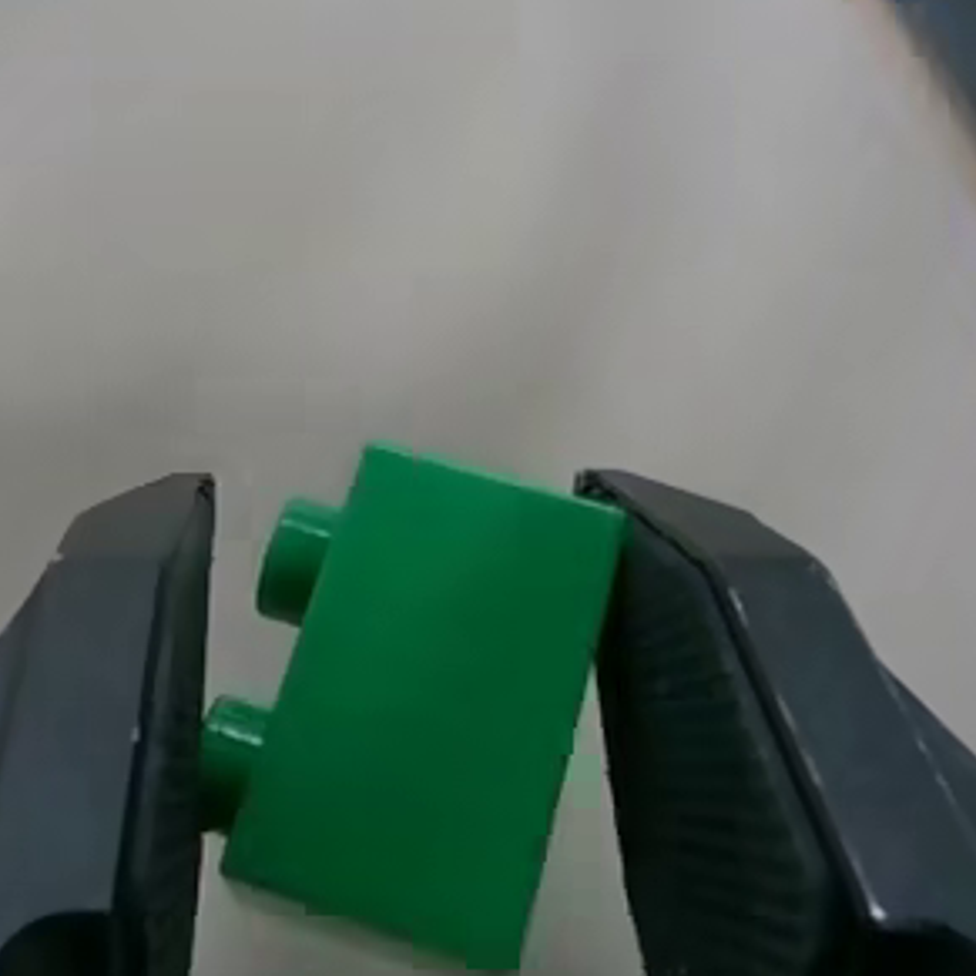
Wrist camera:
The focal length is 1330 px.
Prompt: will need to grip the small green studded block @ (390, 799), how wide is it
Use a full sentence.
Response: Edge to edge, the small green studded block @ (390, 799) spans 0.018 m.

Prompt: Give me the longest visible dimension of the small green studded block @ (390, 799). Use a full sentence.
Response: The actual length of the small green studded block @ (390, 799) is close to 0.029 m.

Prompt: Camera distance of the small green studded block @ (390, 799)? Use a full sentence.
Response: Relative to the camera, the small green studded block @ (390, 799) sits at a depth of 0.080 m.

